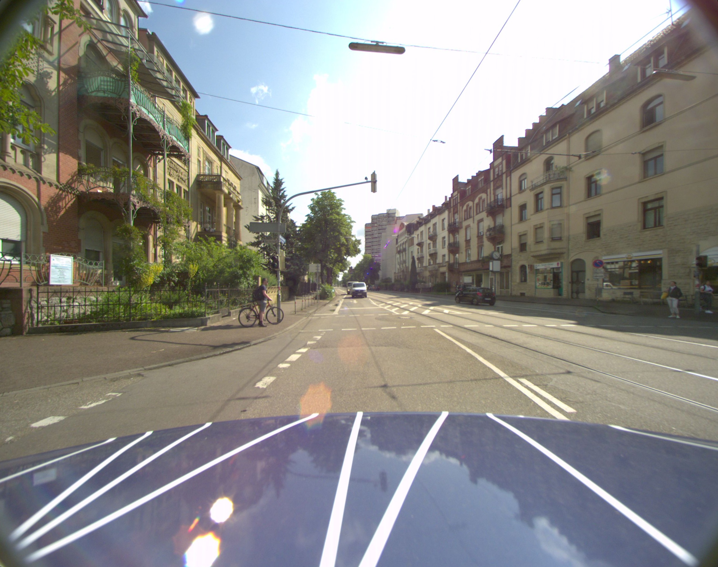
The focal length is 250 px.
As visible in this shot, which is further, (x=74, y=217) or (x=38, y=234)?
(x=74, y=217)

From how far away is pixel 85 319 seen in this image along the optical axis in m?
8.43

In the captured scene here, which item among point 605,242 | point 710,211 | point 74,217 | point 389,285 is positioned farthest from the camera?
point 389,285

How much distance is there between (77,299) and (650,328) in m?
20.0

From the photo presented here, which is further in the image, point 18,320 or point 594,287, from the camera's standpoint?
point 594,287

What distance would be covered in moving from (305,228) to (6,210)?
74.7 feet

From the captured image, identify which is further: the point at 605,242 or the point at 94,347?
the point at 605,242

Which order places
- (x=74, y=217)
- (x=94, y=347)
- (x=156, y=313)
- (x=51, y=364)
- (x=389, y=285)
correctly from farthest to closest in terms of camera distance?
(x=389, y=285), (x=74, y=217), (x=156, y=313), (x=94, y=347), (x=51, y=364)

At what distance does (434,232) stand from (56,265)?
5097 cm

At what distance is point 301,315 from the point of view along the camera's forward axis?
13963 millimetres

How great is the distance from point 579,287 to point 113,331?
101ft

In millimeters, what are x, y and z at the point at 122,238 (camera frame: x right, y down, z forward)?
(-9980, -1997, 10576)

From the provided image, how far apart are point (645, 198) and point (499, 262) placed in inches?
437

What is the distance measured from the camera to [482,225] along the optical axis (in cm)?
3674

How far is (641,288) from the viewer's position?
58.3 feet

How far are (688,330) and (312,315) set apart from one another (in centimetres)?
1533

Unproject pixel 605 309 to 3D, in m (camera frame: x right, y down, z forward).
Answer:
(15.04, 1.39, 15.47)

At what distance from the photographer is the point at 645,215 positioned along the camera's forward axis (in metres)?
17.7

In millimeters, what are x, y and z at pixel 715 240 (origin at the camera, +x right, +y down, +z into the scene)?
(20013, -2569, 14218)

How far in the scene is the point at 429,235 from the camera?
5712 cm

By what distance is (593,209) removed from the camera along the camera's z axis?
2086 cm

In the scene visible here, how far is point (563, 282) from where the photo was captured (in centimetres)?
2346

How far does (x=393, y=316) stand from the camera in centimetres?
1273
